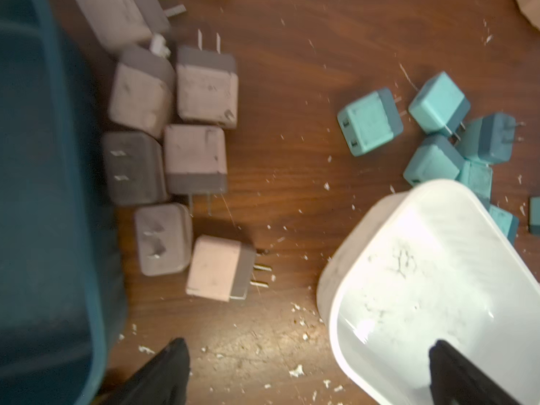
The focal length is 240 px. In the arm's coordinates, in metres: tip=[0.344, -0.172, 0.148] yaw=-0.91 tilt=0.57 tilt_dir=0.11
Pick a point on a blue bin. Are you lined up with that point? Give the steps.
Blue bin: pixel (42, 298)
Where the gripper would land: (259, 260)
Error right in the image ≈ -0.151 m
Error up in the image ≈ -0.015 m
Image right, in the arm's axes = (cos(yaw), sin(yaw)) = (cos(-0.91), sin(-0.91)) = (0.614, -0.790)
Image up, in the arm's axes = (-sin(yaw), cos(yaw)) = (0.790, 0.614)
Move = error right × image right + error up × image up = -0.151 × (0.614, -0.790) + (-0.015) × (0.790, 0.614) = (-0.105, 0.110) m
New position = tip + move = (0.344, -0.172) + (-0.105, 0.110) = (0.239, -0.062) m
Distance to move = √((-0.105)² + 0.110²) = 0.152 m
Lined up (within 0.02 m)? 0.152 ≥ 0.02, so no
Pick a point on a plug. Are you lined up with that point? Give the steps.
Plug: pixel (369, 119)
Where the gripper would land: (259, 260)
Error right in the image ≈ 0.088 m
Error up in the image ≈ 0.113 m
Image right, in the arm's axes = (cos(yaw), sin(yaw)) = (cos(-0.91), sin(-0.91)) = (0.614, -0.790)
Image up, in the arm's axes = (-sin(yaw), cos(yaw)) = (0.790, 0.614)
Move = error right × image right + error up × image up = 0.088 × (0.614, -0.790) + 0.113 × (0.790, 0.614) = (0.143, 0.000) m
New position = tip + move = (0.344, -0.172) + (0.143, 0.000) = (0.487, -0.172) m
Distance to move = √(0.143² + 0.000²) = 0.143 m
Lined up (within 0.02 m)? 0.143 ≥ 0.02, so no
